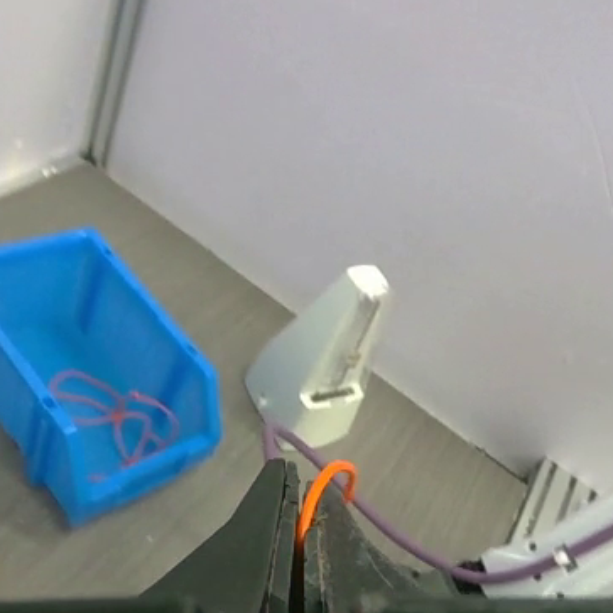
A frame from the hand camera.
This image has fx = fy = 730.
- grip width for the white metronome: 9.8cm
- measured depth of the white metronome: 73.4cm
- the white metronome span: 18.8cm
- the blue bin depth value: 74.0cm
